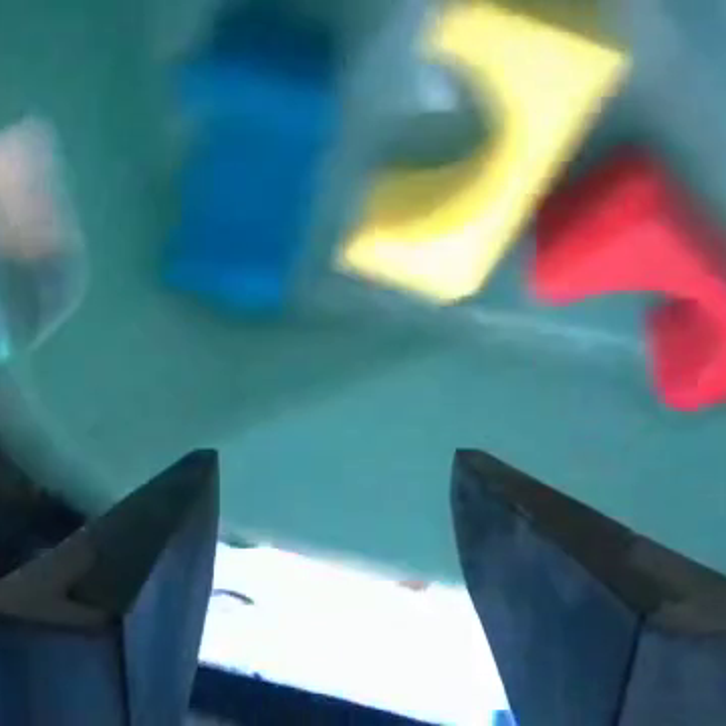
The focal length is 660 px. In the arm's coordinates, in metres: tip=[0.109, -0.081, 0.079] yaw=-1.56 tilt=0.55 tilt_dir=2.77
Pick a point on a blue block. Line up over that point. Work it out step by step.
Blue block: at (247, 172)
Where the gripper would land: (385, 263)
Gap right in the image ≈ -0.034 m
Gap up in the image ≈ 0.014 m
Image right, in the arm's axes = (cos(yaw), sin(yaw)) = (cos(-1.56), sin(-1.56)) = (0.011, -1.000)
Image up, in the arm's axes = (-sin(yaw), cos(yaw)) = (1.000, 0.011)
Move = gap right · image right + gap up · image up = -0.034 · (0.011, -1.000) + 0.014 · (1.000, 0.011) = (0.014, 0.034) m
Goal = tip + move = (0.109, -0.081) + (0.014, 0.034) = (0.123, -0.047) m
Distance to move = √(0.014² + 0.034²) = 0.037 m
Lined up to begin with (within 0.02 m)? 0.037 ≥ 0.02, so no
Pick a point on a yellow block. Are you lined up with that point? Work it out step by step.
Yellow block: at (527, 152)
Where the gripper would land: (385, 263)
Gap right in the image ≈ 0.023 m
Gap up in the image ≈ 0.030 m
Image right, in the arm's axes = (cos(yaw), sin(yaw)) = (cos(-1.56), sin(-1.56)) = (0.011, -1.000)
Image up, in the arm's axes = (-sin(yaw), cos(yaw)) = (1.000, 0.011)
Move = gap right · image right + gap up · image up = 0.023 · (0.011, -1.000) + 0.030 · (1.000, 0.011) = (0.030, -0.023) m
Goal = tip + move = (0.109, -0.081) + (0.030, -0.023) = (0.139, -0.104) m
Distance to move = √(0.030² + (-0.023)²) = 0.038 m
Lined up (within 0.02 m)? 0.038 ≥ 0.02, so no
